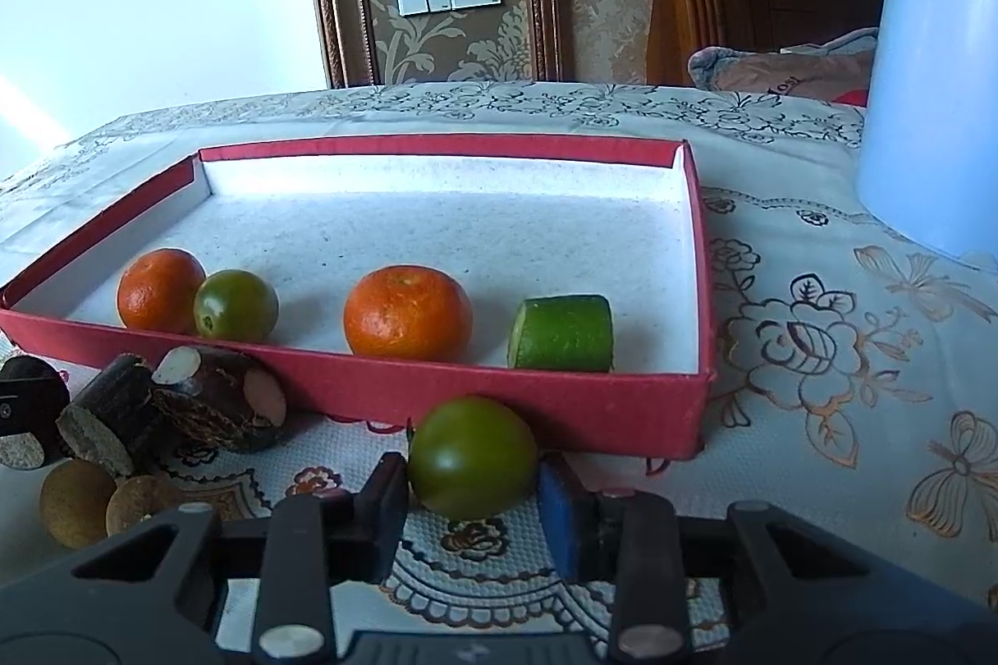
Advising a photographer using on-camera flash on two matching objects: which risks being underexposed, the bigger green fruit at <473, 455> or the squashed green fruit at <235, 306>?
the squashed green fruit
Asked to hand over the left-hand one of the two as seen in the picture, which would you give, the bigger green fruit at <473, 455> or the squashed green fruit at <235, 306>?
the squashed green fruit
If the bigger green fruit at <473, 455> and the squashed green fruit at <235, 306> were accidentally swapped, on which side of the squashed green fruit at <235, 306> would the bigger green fruit at <473, 455> then be, right or left?
left
